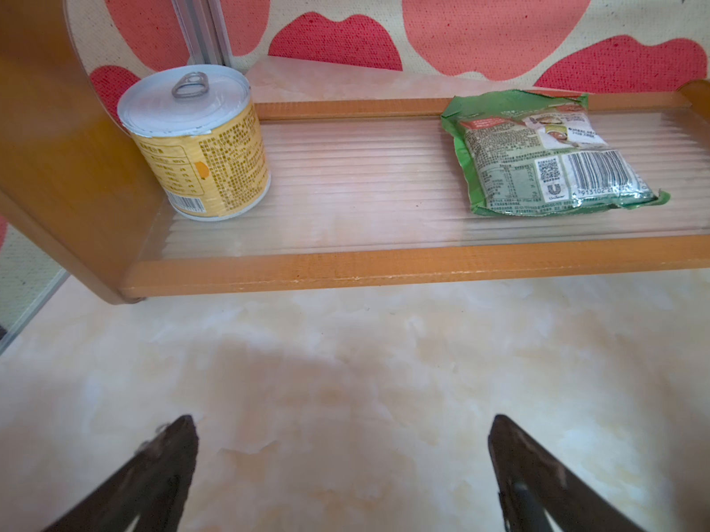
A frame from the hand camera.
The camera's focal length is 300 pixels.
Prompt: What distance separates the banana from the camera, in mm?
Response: I don't see the banana anywhere in the frame.

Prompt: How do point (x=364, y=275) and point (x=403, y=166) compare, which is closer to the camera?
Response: Point (x=364, y=275)

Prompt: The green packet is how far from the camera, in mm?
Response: 205 millimeters

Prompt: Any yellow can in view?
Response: Yes

